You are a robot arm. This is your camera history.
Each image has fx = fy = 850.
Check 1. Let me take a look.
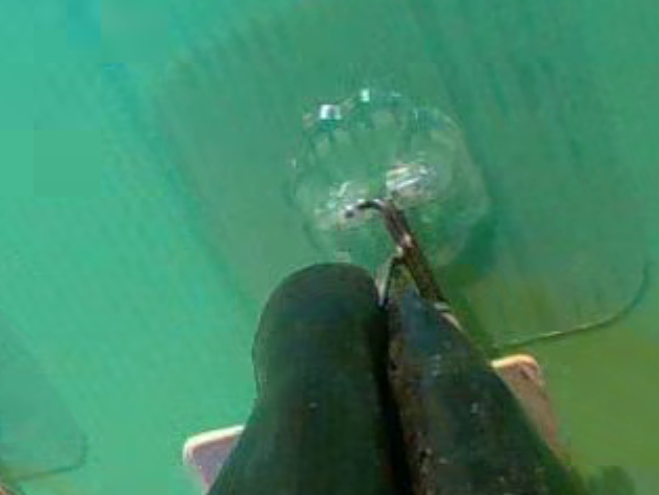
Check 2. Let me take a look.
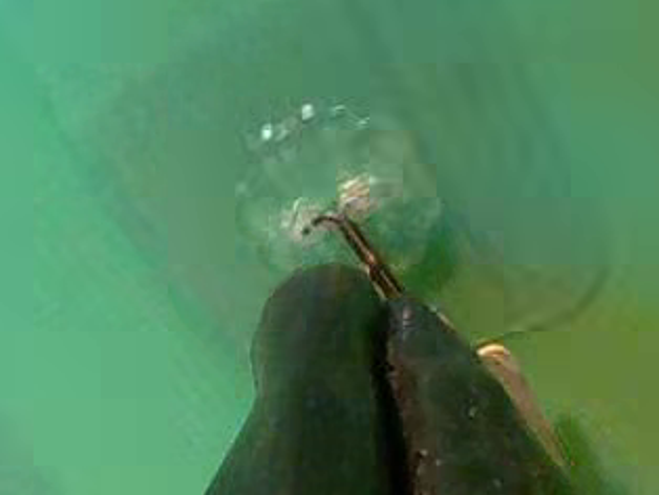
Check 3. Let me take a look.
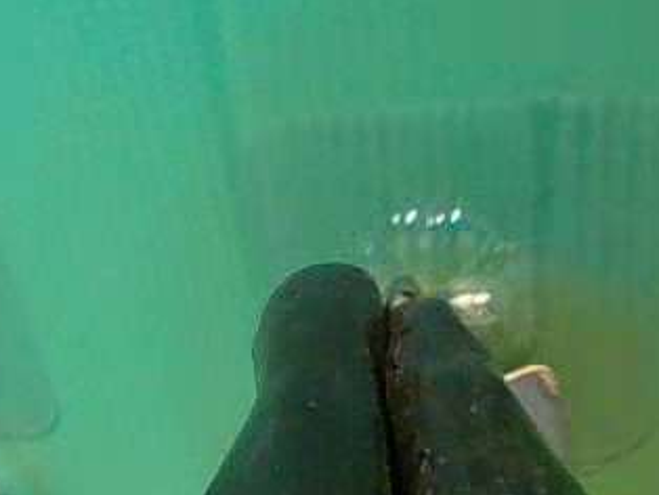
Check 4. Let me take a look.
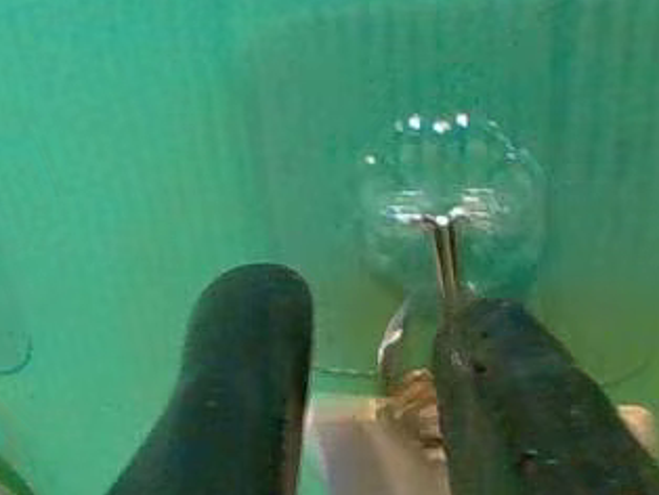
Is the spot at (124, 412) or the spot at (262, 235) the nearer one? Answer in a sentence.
Pretty sure it's the spot at (262, 235).
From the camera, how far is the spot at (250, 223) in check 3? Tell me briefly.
About 124 mm.
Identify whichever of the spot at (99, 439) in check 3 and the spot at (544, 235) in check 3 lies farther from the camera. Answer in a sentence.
That would be the spot at (99, 439) in check 3.
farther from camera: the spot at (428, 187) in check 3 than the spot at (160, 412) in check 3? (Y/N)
N
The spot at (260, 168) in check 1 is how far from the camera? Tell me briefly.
118 mm.
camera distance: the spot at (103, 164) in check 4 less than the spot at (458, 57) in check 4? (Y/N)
N
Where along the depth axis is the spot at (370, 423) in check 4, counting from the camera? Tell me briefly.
136 mm, roughly.
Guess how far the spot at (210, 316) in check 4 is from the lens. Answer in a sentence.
It's 97 mm away.
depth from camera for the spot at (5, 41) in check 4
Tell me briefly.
Close to 121 mm.
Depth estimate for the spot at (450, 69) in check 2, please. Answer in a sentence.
The camera is 96 mm from the spot at (450, 69) in check 2.
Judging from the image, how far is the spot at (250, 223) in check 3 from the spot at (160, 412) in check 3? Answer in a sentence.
I'd say 44 mm.
